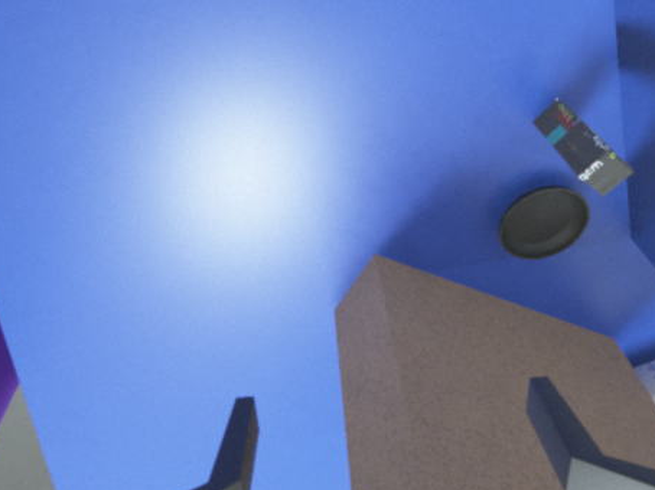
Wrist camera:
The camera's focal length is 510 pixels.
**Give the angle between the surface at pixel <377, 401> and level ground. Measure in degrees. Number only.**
90

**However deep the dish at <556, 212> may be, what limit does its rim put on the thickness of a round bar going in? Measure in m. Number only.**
0.048

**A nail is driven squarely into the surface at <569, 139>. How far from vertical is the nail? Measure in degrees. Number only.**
90

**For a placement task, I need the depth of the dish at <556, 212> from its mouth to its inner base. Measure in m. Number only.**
0.008

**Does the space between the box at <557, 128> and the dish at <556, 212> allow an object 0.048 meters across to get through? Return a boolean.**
False

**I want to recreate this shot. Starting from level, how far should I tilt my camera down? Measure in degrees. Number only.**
49

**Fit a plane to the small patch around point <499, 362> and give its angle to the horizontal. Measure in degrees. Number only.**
90

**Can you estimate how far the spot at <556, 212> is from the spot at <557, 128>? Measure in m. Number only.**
0.068

